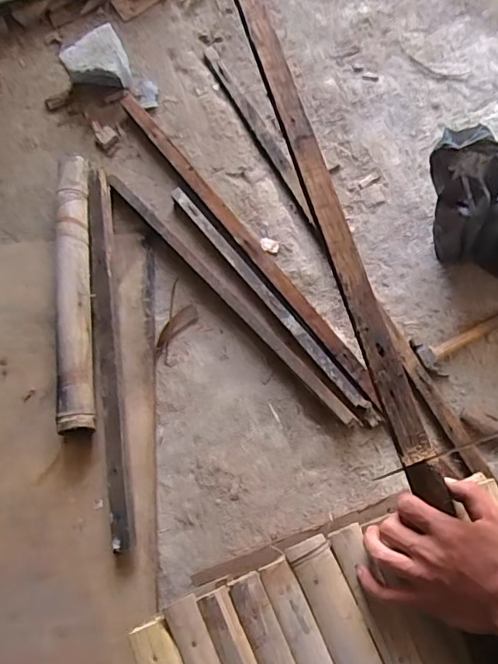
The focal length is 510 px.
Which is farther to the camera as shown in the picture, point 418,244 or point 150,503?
point 418,244

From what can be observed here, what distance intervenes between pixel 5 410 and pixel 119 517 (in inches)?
12.03

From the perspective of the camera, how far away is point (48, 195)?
1.13m

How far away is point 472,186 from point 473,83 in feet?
1.65

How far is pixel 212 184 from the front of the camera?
1093 millimetres

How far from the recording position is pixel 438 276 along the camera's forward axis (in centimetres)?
103.0

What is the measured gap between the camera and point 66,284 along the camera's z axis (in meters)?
0.97

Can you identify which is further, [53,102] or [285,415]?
[53,102]

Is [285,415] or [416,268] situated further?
[416,268]

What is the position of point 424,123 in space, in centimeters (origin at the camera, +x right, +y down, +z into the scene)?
(38.6, -44.5, 116.9)

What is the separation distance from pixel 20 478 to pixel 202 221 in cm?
59.4

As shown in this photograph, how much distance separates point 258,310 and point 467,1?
952mm

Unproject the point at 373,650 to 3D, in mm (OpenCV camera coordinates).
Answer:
(113, 288, 419)

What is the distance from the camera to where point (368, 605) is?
43.3cm

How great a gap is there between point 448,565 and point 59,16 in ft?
4.50

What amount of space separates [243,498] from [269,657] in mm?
449

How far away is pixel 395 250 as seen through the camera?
41.83 inches

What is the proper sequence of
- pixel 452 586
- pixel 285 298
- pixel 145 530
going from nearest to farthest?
1. pixel 452 586
2. pixel 145 530
3. pixel 285 298

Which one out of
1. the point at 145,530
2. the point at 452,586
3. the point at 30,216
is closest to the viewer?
the point at 452,586

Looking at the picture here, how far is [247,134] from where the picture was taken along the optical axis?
1155 mm

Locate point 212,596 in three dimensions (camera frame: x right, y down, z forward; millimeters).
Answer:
(-35, 248, 447)

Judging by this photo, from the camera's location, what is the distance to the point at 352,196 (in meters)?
1.11

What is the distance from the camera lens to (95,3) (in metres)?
1.27
